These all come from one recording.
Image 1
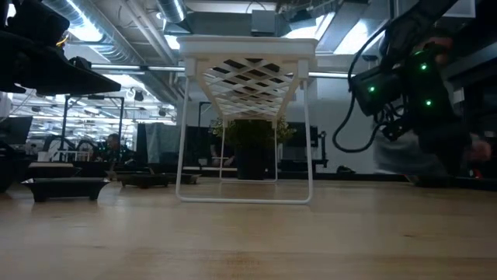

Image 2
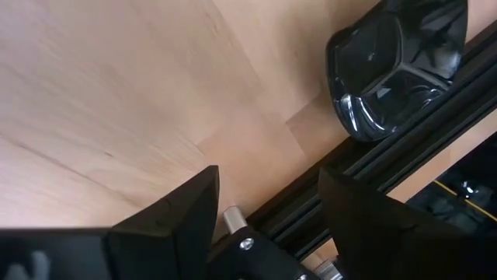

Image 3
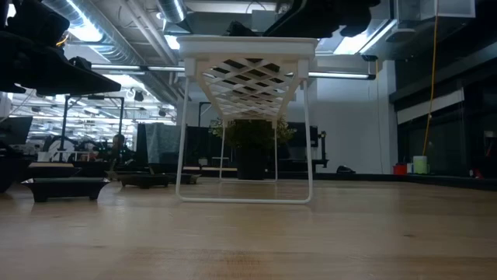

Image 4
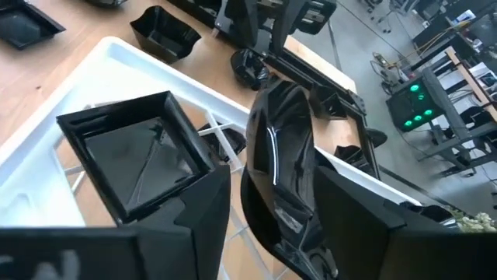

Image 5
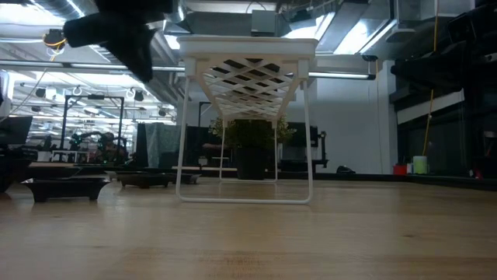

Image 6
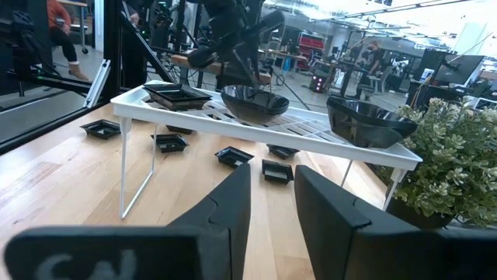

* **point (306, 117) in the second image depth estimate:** 0.143 m
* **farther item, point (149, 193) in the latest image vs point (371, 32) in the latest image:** Point (371, 32) in the latest image
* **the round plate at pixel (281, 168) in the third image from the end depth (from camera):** 0.118 m
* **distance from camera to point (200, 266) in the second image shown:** 0.079 m
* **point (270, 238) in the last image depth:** 0.322 m
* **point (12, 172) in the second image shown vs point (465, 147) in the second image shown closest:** Point (12, 172) in the second image shown
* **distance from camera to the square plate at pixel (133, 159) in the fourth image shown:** 0.134 m
